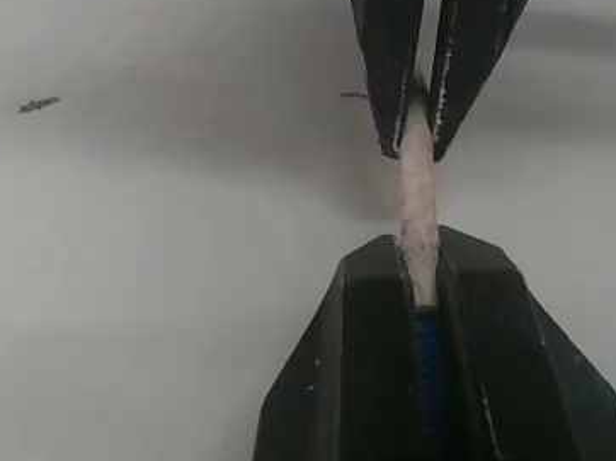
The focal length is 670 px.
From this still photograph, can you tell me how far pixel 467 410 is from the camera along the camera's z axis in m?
0.064

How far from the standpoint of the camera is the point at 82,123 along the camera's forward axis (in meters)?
0.133

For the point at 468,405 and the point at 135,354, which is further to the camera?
the point at 135,354

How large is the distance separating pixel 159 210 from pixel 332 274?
3.4 cm

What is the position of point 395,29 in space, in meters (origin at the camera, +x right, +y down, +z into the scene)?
(0.012, -0.028, 0.092)

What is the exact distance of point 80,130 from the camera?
13.2 cm

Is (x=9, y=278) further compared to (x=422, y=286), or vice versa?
(x=9, y=278)

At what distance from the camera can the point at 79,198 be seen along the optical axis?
0.404ft

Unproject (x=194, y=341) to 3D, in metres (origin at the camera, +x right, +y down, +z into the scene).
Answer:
(-0.017, 0.017, 0.106)

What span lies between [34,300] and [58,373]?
1.4 centimetres

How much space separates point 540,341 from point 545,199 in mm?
53

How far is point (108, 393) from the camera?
103 mm

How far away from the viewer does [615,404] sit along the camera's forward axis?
6.5 centimetres

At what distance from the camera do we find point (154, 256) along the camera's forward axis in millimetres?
115

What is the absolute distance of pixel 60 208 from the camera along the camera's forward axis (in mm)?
122

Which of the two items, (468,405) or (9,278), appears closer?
(468,405)
